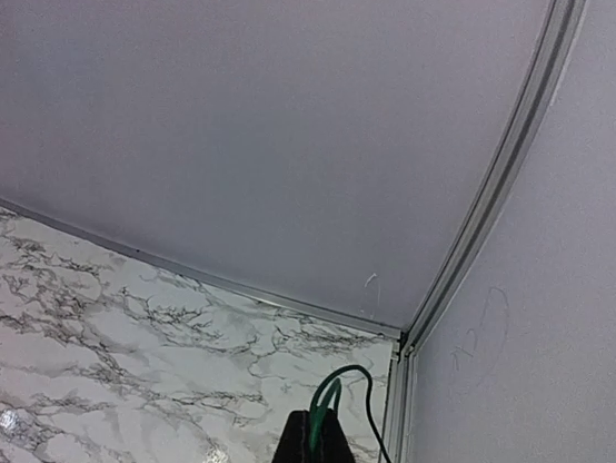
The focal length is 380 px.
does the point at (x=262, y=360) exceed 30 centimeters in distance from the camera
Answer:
yes
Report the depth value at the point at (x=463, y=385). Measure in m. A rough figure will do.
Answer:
The depth is 0.41 meters.
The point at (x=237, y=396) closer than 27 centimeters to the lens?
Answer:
no
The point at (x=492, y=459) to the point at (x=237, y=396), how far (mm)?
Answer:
Best guess: 340 millimeters.
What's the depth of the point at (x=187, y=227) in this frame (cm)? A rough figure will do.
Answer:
Maybe 63 centimeters.
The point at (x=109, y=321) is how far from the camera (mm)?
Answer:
The camera is 546 millimeters from the point at (x=109, y=321).
